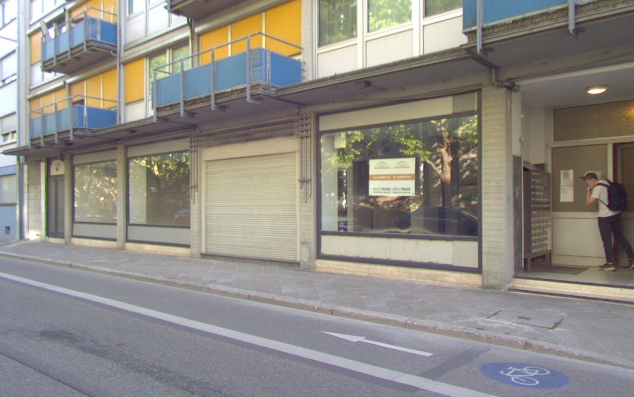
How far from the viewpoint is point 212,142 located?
12.7m

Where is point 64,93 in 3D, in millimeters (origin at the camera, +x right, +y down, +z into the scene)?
(-9841, -3986, 18285)

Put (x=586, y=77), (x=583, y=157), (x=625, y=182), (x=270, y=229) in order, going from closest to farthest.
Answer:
1. (x=586, y=77)
2. (x=625, y=182)
3. (x=583, y=157)
4. (x=270, y=229)

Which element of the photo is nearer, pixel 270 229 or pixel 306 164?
pixel 306 164

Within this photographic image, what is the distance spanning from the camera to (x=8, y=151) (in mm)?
19284

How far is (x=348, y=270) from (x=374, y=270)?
0.61 metres

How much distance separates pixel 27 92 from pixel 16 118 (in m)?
1.46

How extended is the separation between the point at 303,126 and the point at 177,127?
453 centimetres

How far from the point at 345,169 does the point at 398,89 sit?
10.5ft

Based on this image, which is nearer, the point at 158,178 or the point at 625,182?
the point at 625,182

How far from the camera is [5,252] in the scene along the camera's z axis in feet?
54.4

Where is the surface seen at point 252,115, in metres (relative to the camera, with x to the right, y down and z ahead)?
(-1.57, -1.96, 11.61)

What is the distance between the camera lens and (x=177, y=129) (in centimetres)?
1340

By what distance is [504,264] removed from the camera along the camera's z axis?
26.0 feet

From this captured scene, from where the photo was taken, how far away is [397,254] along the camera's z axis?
9263mm

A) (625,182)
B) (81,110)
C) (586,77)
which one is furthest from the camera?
(81,110)

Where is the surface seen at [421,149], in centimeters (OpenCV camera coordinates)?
(311, -141, 1457)

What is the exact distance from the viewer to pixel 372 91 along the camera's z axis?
9.45 metres

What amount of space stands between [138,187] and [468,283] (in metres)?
11.5

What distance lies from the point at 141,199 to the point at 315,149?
8.07 meters

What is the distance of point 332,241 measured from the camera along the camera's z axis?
10191 millimetres

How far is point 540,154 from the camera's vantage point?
9.79m

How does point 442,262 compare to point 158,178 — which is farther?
point 158,178
